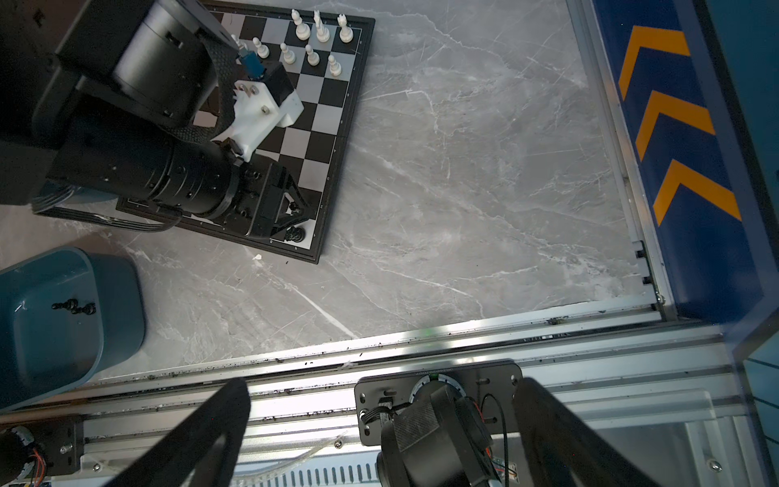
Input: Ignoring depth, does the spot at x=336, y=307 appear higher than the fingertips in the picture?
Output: yes
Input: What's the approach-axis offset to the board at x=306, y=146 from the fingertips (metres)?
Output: 0.314 metres
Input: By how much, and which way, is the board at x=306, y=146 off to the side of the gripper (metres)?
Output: left: 0.093 metres
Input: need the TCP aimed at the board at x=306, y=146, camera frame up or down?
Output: up
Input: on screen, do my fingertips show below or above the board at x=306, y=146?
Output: below
